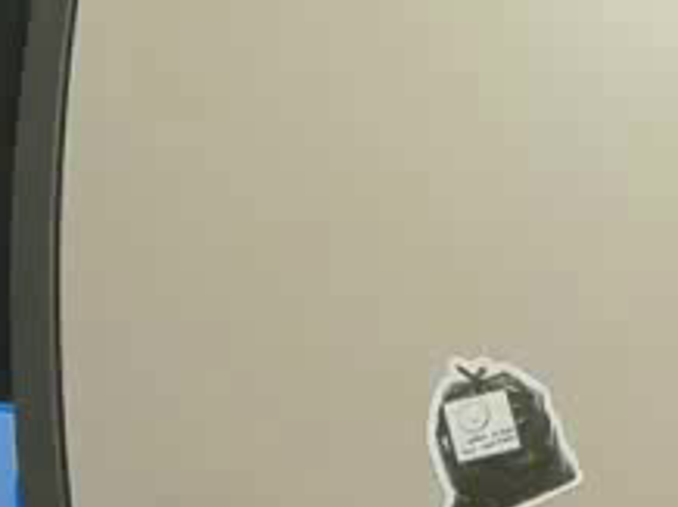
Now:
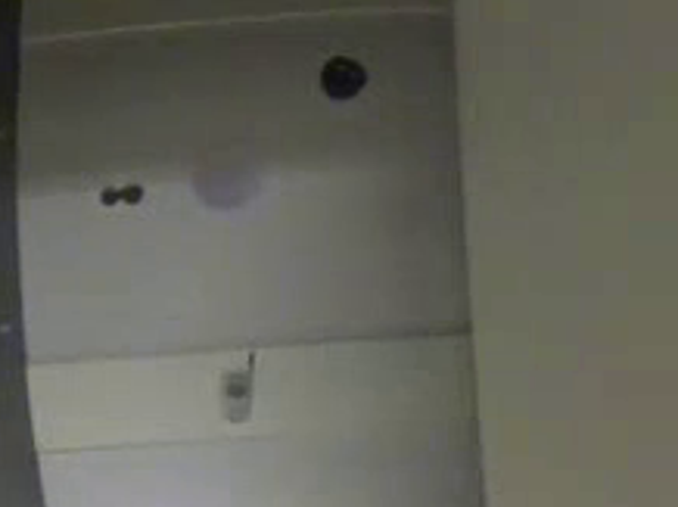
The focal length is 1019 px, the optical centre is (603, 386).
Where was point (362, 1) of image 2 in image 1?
hidden
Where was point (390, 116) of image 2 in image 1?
hidden
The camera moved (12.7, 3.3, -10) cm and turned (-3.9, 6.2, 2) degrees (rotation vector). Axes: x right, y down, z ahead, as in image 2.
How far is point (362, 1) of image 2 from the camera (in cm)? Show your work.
Same point in image 1: hidden, so can't triangulate
Depth by eye ≈ 73.4 cm
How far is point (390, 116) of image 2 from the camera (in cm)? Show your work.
Same point in image 1: hidden, so can't triangulate
Depth by eye ≈ 75.1 cm
